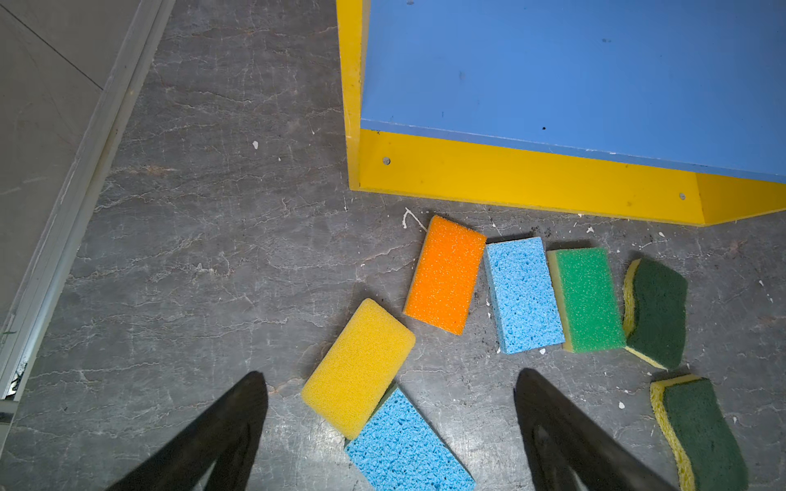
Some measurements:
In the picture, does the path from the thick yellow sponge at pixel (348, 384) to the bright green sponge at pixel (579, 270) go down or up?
up
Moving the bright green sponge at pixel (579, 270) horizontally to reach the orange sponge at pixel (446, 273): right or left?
left
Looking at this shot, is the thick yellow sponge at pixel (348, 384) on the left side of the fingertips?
yes
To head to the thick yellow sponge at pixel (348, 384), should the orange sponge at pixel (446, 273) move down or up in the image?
down
